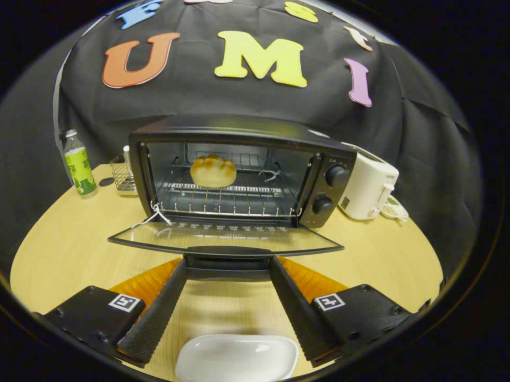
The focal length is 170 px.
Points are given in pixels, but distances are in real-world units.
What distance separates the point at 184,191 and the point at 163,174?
68 mm

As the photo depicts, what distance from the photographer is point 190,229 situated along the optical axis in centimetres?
28.0

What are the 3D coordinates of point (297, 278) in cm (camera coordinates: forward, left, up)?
(10.4, -3.2, -6.9)

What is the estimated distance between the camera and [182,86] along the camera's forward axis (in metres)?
0.445

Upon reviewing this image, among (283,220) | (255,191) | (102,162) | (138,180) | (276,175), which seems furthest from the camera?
(102,162)

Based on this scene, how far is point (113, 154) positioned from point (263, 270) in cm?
69.5

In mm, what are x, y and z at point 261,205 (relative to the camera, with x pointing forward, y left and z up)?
(340, -12, -33)

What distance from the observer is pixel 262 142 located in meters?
0.205

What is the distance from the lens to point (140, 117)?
1.483ft

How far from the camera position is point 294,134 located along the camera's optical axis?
238 millimetres

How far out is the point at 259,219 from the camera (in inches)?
12.24

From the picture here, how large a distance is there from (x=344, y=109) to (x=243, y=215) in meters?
0.674

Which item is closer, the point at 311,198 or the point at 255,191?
the point at 311,198

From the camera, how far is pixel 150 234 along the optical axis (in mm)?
255

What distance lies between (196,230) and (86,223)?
0.258 metres

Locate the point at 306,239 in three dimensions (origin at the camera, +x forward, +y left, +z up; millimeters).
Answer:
(306, -99, -102)

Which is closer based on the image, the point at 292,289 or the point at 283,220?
the point at 292,289

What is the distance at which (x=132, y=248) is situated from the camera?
221mm

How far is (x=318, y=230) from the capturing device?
0.337 meters

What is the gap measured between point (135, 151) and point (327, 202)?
29.8 centimetres

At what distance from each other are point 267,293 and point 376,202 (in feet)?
1.103

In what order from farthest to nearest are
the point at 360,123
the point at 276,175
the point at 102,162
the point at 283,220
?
the point at 360,123 → the point at 102,162 → the point at 276,175 → the point at 283,220

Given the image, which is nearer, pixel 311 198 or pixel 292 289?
pixel 292 289
